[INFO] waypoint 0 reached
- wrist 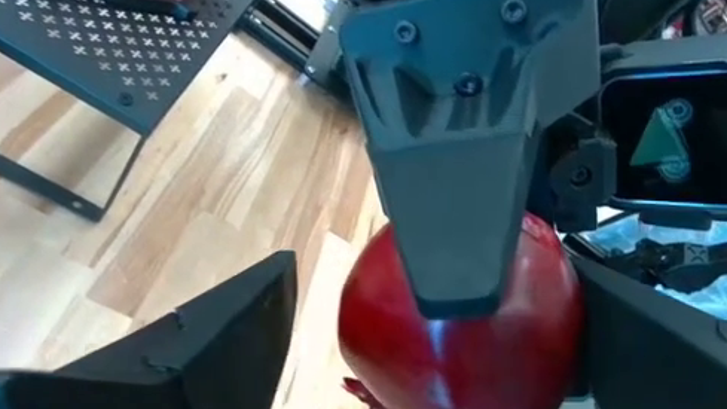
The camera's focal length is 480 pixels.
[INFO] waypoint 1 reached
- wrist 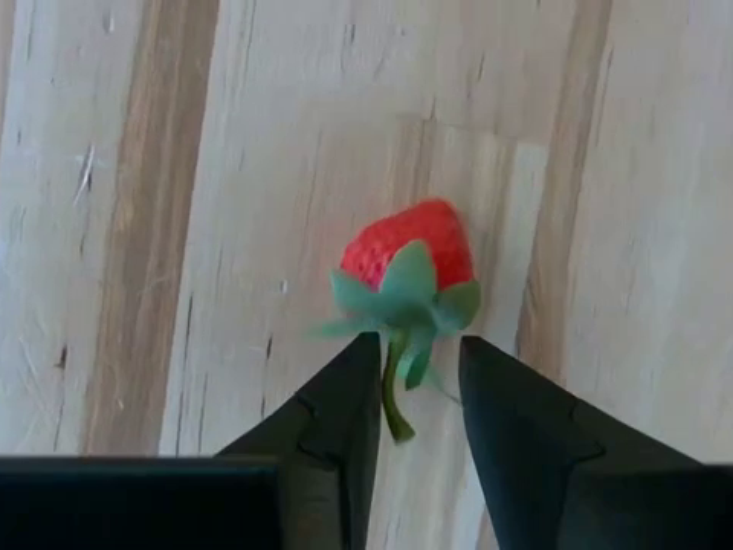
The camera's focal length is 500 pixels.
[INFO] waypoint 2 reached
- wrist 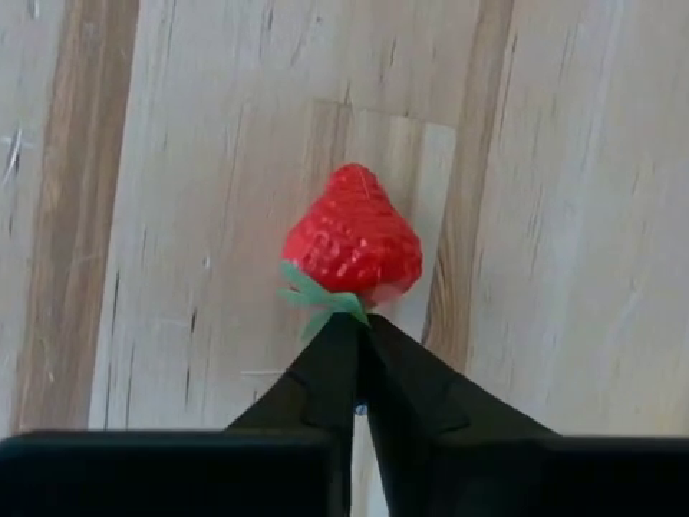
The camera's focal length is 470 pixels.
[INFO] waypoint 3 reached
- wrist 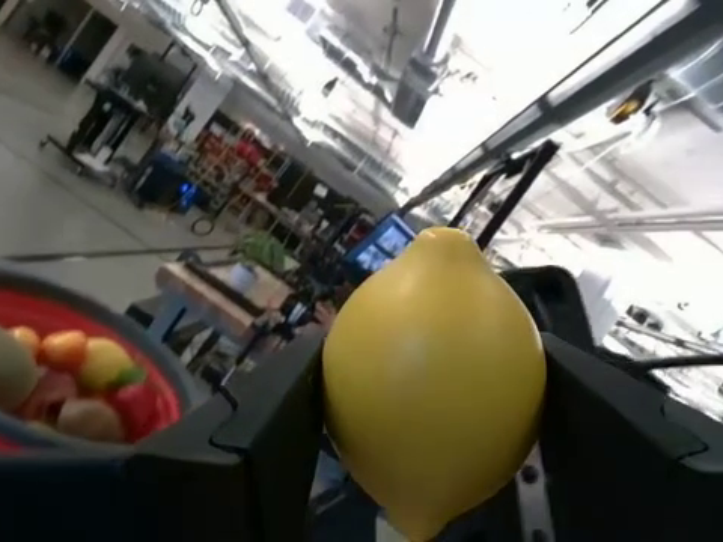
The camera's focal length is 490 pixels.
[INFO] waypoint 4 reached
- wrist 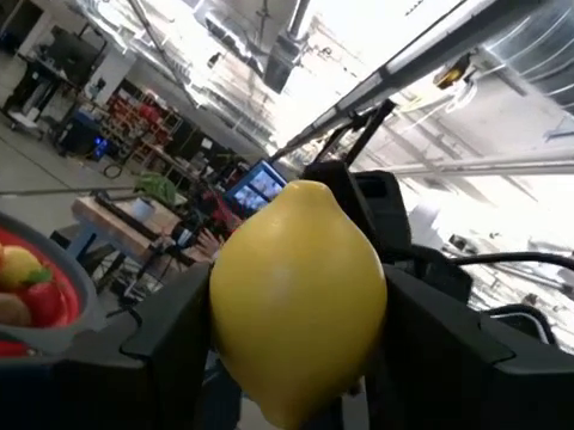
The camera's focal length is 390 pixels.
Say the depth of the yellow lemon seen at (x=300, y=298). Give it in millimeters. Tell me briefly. Estimated at 85 millimetres.
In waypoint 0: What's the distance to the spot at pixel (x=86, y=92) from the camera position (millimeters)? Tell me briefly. 295 millimetres.
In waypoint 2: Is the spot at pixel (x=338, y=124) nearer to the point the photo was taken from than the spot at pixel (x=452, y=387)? nope
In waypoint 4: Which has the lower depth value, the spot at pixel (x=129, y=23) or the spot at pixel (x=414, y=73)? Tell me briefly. The spot at pixel (x=414, y=73), by the look of it.
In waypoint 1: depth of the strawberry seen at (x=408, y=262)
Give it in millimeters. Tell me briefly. The camera is 102 millimetres from the strawberry seen at (x=408, y=262).
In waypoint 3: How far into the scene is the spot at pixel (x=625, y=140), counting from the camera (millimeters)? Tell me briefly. Around 3104 millimetres.
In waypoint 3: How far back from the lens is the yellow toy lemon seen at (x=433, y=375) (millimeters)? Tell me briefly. 83 millimetres, roughly.
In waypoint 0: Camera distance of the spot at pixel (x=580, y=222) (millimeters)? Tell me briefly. Depth: 154 millimetres.
